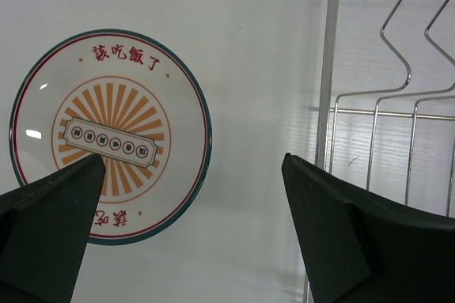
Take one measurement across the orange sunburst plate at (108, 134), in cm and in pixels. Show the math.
Physical span ≈ 19.9 cm
Edges: (33, 66), (193, 198)
Apparent span = √((193 − 33)² + (198 − 66)²) = 207 px
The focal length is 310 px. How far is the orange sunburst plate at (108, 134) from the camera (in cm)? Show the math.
Depth = focal length × physical span / apparent span = 310 × 19.9 / 207 = 29.8 cm
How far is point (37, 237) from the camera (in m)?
0.089
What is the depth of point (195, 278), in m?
0.295
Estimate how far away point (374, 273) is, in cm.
6.9
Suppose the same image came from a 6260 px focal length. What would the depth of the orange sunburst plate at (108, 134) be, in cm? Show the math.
Depth = focal length × physical span / apparent span = 6260 × 19.9 / 207 = 601.8 cm
